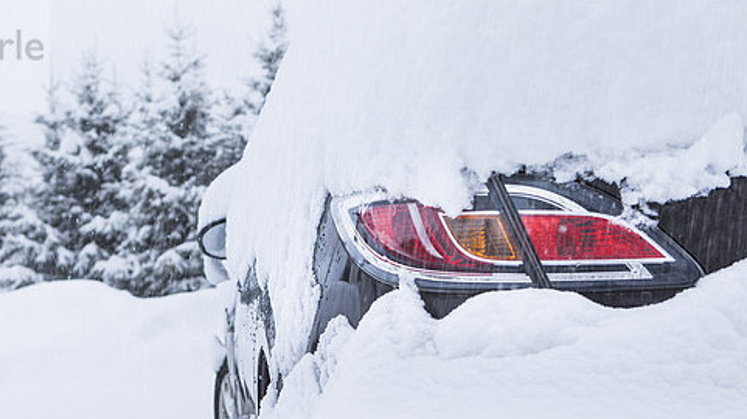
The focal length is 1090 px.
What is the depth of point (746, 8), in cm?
270.7
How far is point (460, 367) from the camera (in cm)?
267.4
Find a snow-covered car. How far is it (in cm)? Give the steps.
Pixel: (451, 264)
Opposite edges: (227, 315), (656, 222)
Size in the image = √((656 - 227)² + (315 - 222)²) = 439 px
Physical size ≈ 112.5 cm
Depth = focal length × physical size / size in the image = 1090 × 112.5 / 439 = 279.3 cm
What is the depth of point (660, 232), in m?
2.68
